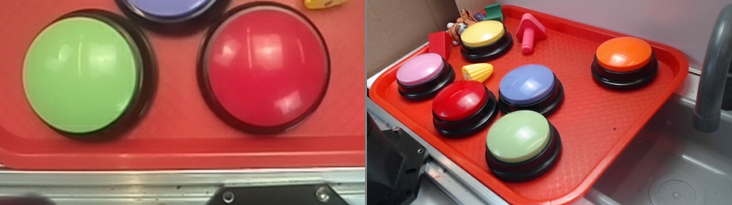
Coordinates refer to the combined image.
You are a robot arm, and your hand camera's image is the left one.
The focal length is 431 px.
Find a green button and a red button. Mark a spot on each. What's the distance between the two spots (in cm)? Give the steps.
Green button: pixel (81, 74), depth ~ 25.7 cm
Red button: pixel (262, 64), depth ~ 25.8 cm
Offset in the image plane ~ 11.0 cm
Depth offset = 25.8 - 25.7 = 0.1 cm
Straight-line distance = sqrt(offset in the image plane**2 + depth offset**2) = sqrt(11.0**2 + 0.1**2) = 11.0 cm
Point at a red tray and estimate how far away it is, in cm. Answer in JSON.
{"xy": [175, 120], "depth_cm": 29.1}
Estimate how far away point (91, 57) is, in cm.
25.8
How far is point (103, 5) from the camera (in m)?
0.292
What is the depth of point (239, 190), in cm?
27.4
